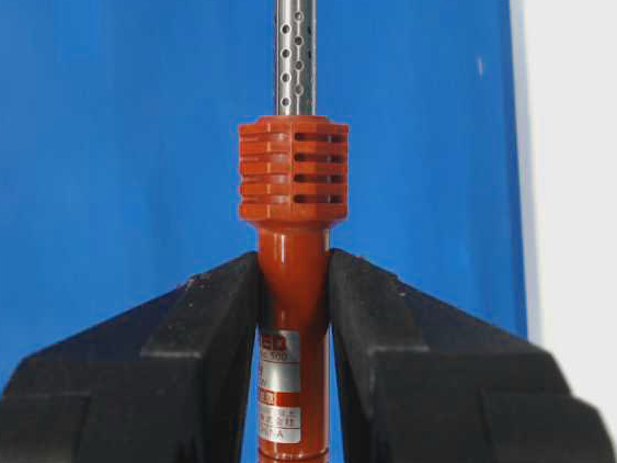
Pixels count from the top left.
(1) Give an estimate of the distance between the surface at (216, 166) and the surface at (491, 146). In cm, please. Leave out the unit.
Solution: 11.1
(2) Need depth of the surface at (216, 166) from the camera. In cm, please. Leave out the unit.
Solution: 28.3
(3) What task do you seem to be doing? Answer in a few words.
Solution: Gripping a soldering iron
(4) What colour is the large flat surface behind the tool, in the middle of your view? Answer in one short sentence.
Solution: The surface is blue.
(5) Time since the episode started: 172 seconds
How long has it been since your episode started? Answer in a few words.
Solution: 172 seconds
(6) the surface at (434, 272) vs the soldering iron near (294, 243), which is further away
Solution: surface at (434, 272)
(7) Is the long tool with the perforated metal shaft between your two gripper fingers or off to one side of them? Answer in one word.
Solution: Between
